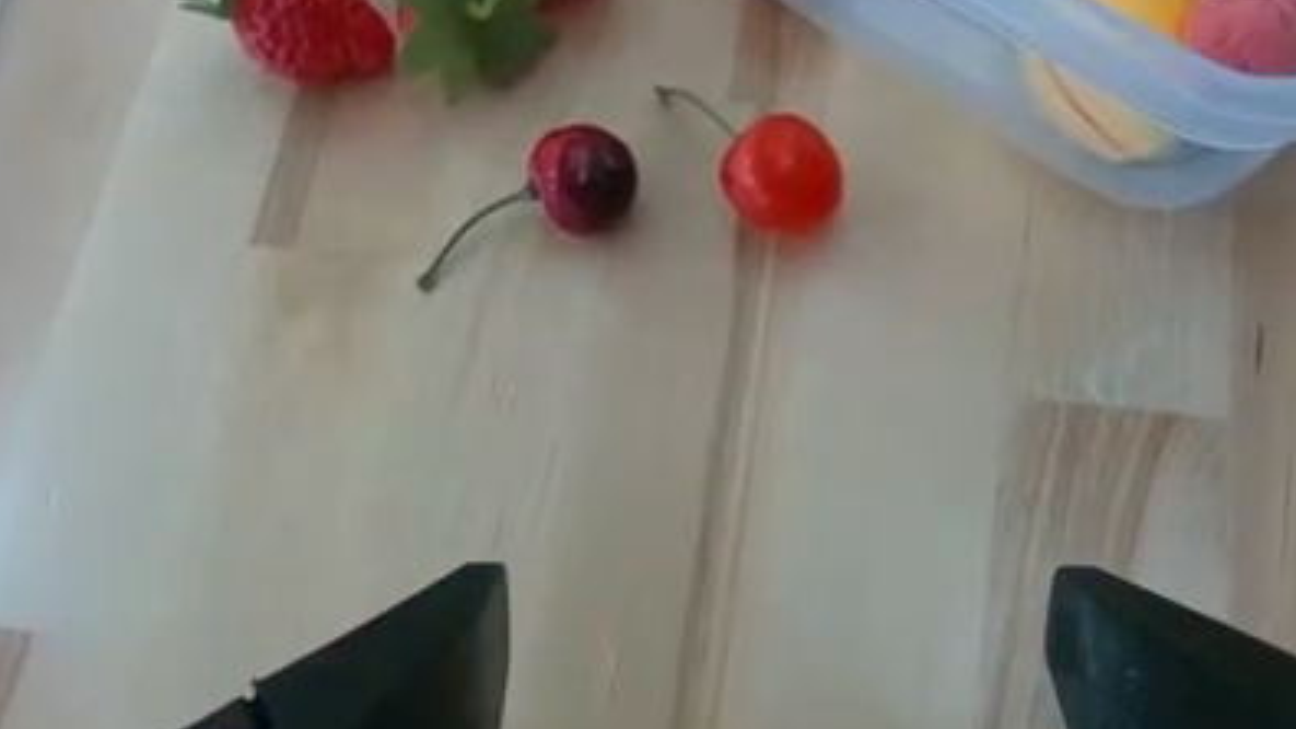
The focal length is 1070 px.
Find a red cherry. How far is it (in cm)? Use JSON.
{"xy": [782, 169], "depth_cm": 21.7}
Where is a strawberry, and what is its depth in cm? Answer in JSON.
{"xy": [316, 34], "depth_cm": 24.5}
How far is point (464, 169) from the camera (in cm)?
24.8
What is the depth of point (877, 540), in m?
0.21
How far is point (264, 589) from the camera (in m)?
0.22
